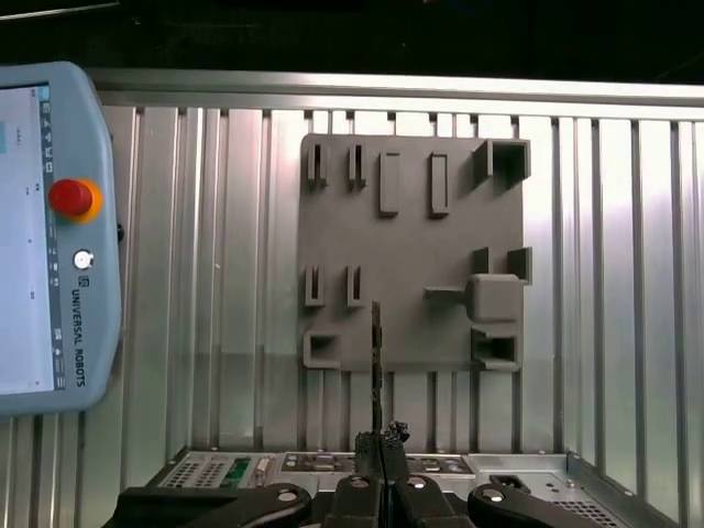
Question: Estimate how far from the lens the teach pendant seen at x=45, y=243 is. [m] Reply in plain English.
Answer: Depth: 0.362 m.

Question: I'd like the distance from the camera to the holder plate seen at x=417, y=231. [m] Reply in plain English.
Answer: Looks like 0.402 m.

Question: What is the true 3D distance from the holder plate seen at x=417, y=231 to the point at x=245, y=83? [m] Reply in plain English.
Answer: About 0.215 m.

